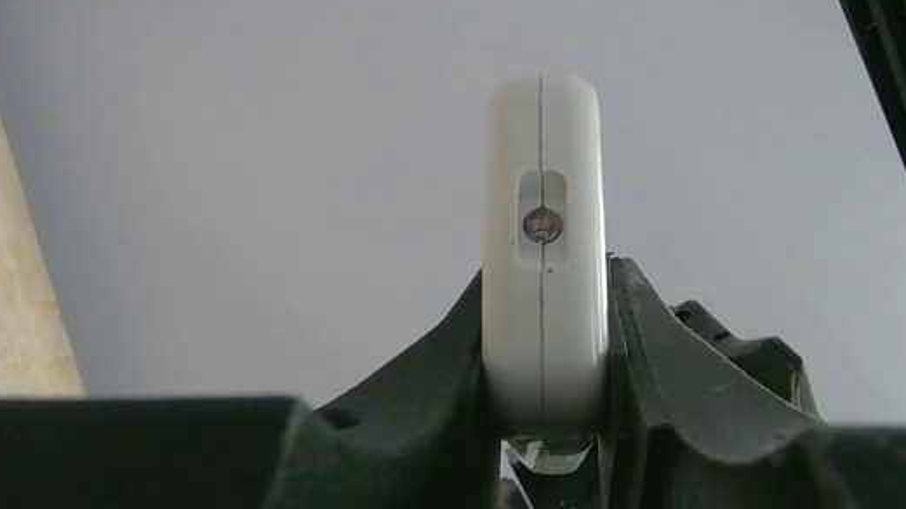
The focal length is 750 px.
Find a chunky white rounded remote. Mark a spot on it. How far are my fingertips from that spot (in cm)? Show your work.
Where the fingertips would meet: pixel (561, 273), depth ≈ 14.9 cm
Chunky white rounded remote: pixel (546, 218), depth ≈ 10.4 cm
Ahead = object depth - fingertip depth = 10.4 - 14.9 = -4.5 cm
Right of the fingertips ≈ -0.2 cm
Down from the fingertips ≈ -1.3 cm
Distance = √(ahead² + right² + down²) = √((-4.5)² + (-0.2)² + (-1.3)²) = 4.7 cm
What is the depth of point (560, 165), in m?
0.106
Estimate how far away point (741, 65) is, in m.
0.916
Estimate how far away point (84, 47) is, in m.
0.749
